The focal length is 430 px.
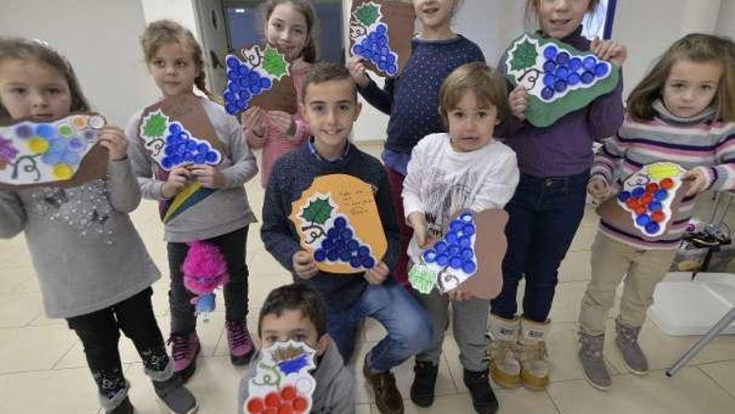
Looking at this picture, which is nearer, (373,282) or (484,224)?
(484,224)

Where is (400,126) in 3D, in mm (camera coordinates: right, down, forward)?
(111, -269, 1434)

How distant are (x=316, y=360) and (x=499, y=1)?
4.69m

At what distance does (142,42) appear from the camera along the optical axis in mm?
1317

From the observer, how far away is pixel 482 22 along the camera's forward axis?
4758mm

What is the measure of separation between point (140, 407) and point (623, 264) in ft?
5.94

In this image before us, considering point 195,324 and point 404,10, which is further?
point 195,324

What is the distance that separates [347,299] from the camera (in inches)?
53.3

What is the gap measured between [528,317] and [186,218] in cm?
124

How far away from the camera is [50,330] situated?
199 centimetres

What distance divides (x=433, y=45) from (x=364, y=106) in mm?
3324

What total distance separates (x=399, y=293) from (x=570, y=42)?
91 centimetres

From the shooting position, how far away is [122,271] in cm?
127

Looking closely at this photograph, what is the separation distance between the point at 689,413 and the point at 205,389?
1726mm

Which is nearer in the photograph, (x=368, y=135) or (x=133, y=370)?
(x=133, y=370)

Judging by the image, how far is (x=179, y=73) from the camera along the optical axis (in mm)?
1336

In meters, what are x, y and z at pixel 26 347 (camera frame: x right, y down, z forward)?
(-1.51, 0.62, 1.89)

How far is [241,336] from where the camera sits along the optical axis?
1727 millimetres

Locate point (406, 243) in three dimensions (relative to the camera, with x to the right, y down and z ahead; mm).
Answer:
(149, 141, 1640)

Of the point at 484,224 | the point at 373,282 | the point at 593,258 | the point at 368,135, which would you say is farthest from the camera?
the point at 368,135

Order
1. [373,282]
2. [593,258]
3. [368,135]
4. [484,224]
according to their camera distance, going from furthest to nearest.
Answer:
[368,135], [593,258], [373,282], [484,224]

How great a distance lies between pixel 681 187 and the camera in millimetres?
1277

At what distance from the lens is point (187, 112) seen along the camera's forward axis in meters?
1.34
